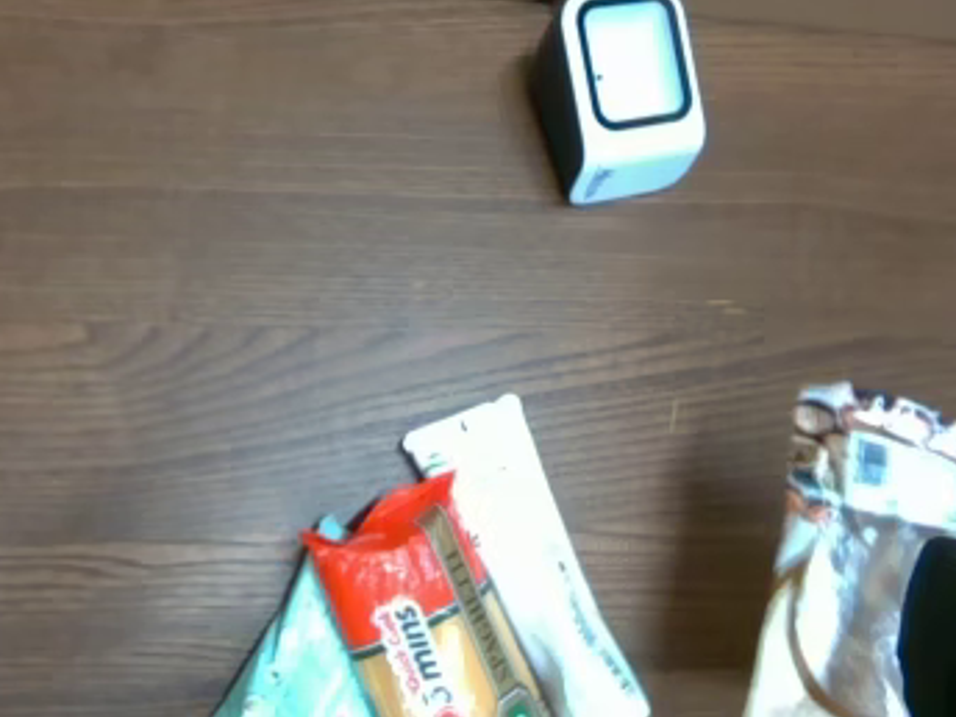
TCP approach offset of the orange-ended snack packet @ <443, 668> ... 24.7 centimeters
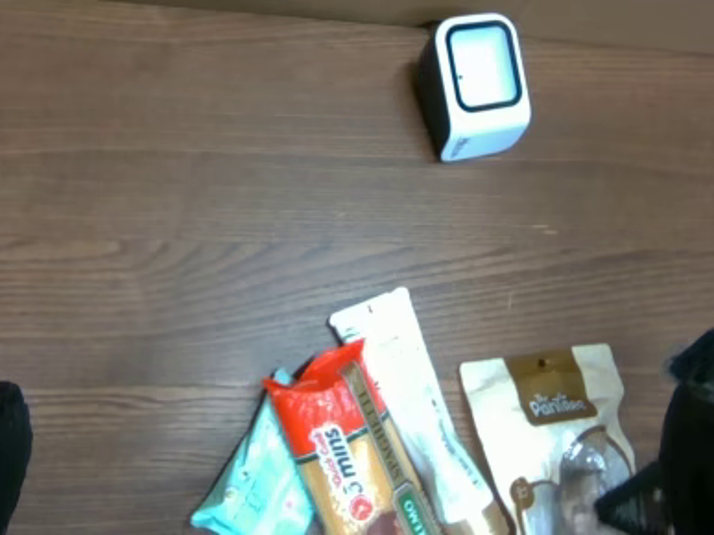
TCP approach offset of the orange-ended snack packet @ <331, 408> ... 27.5 centimeters
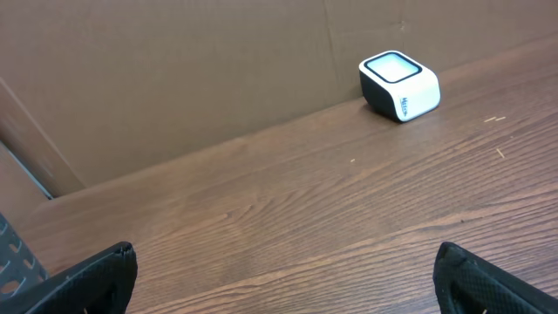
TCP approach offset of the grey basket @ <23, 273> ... 11.5 centimeters
